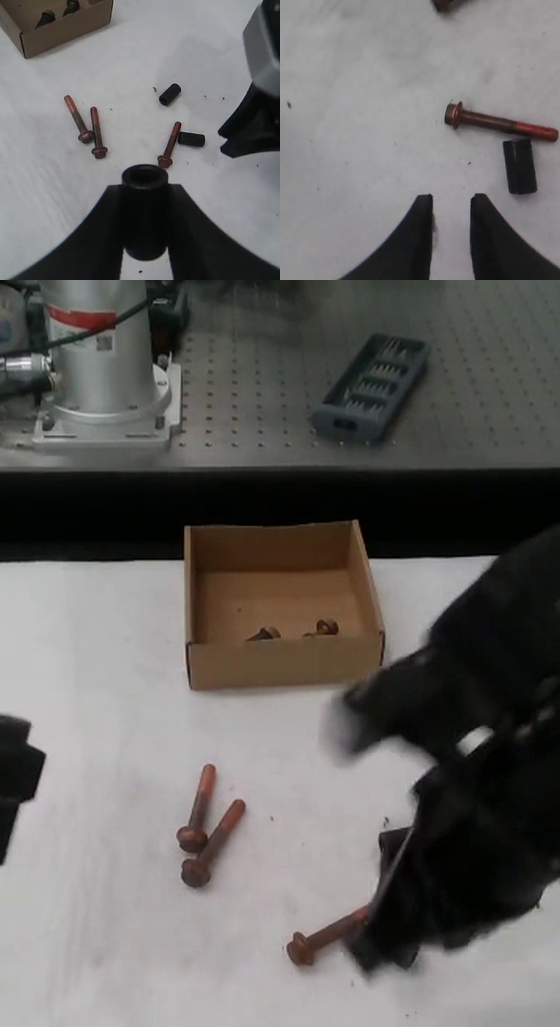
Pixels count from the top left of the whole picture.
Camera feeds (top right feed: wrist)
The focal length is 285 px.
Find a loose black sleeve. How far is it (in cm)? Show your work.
Position in the image: (519, 166)
Edges: (516, 139), (523, 193)
Size in the image = √((523 − 516)² + (193 − 139)²) = 54 px
Physical size ≈ 3.4 cm
Distance from the camera = focal length × physical size / size in the image = 285 × 3.4 / 54 = 17.9 cm
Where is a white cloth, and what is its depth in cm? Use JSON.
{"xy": [348, 88], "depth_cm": 21.9}
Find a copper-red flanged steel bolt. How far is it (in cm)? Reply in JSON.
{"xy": [499, 123], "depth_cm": 18.9}
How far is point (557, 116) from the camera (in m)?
0.188
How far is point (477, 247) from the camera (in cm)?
8.2
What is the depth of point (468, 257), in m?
0.196
